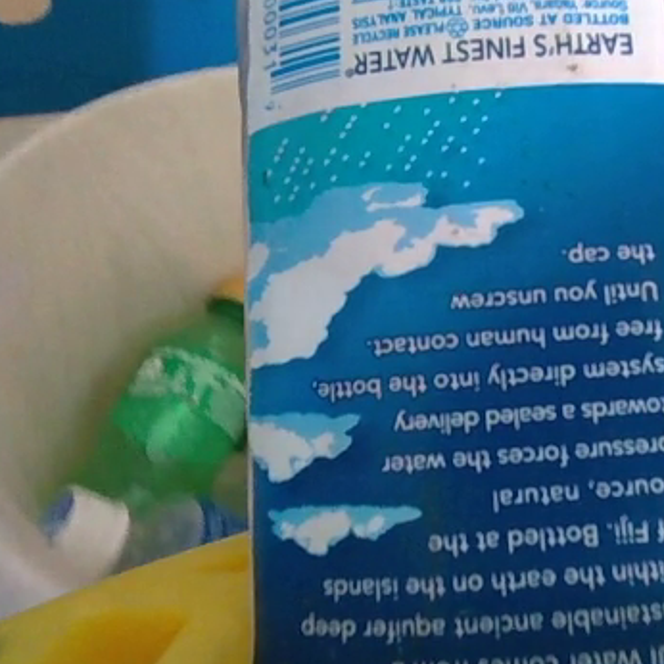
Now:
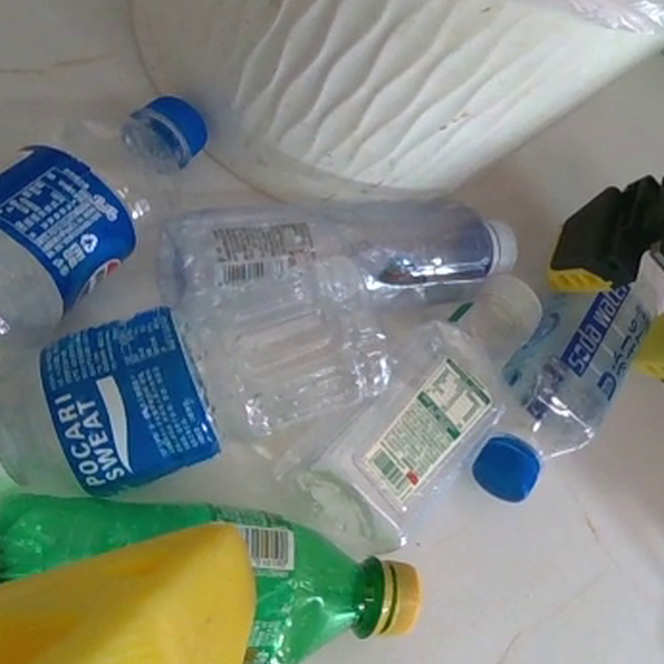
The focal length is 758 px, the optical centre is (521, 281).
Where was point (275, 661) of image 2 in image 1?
out of view
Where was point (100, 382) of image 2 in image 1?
out of view
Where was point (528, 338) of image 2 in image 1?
out of view
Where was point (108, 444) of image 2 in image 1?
out of view
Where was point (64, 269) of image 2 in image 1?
out of view
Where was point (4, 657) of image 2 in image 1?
on the gripper
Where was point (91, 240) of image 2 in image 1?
out of view
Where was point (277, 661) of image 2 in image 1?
out of view
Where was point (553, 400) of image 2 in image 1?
out of view
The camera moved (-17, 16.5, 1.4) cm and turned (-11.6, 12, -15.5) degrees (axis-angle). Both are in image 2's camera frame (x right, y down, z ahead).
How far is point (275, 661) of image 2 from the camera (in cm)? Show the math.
Same point in image 1: out of view, so can't triangulate
Depth by eye ≈ 27.3 cm
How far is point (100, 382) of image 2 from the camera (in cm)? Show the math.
Same point in image 1: out of view, so can't triangulate
Depth by eye ≈ 26.0 cm
